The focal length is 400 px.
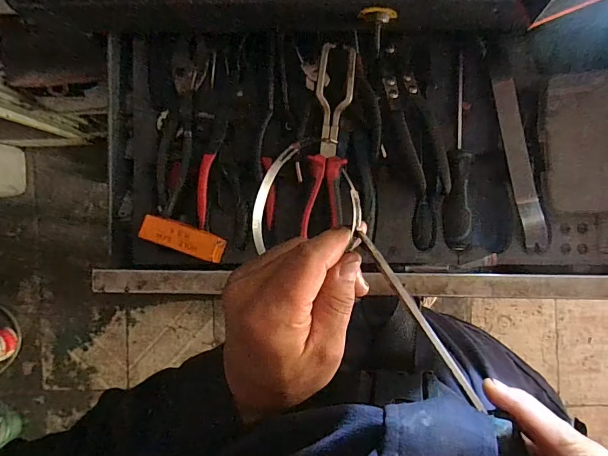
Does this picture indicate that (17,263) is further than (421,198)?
Yes

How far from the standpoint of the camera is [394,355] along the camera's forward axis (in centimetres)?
30.3

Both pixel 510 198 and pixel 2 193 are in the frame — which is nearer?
pixel 510 198

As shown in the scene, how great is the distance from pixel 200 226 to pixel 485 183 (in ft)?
1.041

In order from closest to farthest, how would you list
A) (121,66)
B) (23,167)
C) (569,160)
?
(569,160)
(121,66)
(23,167)

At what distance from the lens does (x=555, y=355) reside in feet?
4.218

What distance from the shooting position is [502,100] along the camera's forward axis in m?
0.416

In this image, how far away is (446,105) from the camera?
1.408 feet

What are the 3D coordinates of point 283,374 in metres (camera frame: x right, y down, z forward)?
(-0.011, 0.085, 0.234)

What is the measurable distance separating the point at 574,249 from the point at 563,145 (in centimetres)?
11.2

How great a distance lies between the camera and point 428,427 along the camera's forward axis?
193 millimetres

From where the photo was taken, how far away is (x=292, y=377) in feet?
0.780

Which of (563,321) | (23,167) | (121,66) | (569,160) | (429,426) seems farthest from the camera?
(23,167)

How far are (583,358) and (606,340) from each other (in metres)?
0.096

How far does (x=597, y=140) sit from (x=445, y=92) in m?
0.165

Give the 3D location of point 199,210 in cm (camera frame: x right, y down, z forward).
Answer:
(-10.9, -1.9, 44.1)

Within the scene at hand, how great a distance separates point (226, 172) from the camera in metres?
0.453

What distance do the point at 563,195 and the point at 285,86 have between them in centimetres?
32.0

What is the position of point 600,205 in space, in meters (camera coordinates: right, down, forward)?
(0.315, -0.024, 0.397)

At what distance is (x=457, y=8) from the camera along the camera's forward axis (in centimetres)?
41.5

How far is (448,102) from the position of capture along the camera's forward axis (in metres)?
0.430

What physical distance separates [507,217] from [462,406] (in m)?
0.277

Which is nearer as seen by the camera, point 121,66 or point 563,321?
point 121,66
